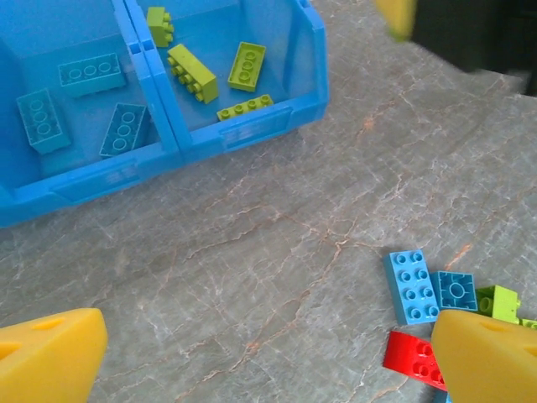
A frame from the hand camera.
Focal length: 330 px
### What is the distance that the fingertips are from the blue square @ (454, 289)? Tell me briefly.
Around 27.3 cm, I'd say.

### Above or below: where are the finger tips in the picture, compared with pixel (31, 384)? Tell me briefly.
In the picture, the finger tips are above pixel (31, 384).

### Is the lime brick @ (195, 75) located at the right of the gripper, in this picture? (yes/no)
no

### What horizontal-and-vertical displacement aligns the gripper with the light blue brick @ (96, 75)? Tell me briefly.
19.3 cm left and 4.1 cm up.

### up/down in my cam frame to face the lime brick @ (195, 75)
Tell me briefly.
Up, in its own frame.

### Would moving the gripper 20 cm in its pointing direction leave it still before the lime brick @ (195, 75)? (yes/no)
yes

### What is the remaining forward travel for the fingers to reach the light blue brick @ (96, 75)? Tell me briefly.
31.6 cm along the approach axis.

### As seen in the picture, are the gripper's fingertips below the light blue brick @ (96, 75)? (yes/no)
Yes.

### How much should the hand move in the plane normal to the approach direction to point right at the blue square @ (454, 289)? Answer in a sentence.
It's 17.0 cm right and 13.0 cm down.

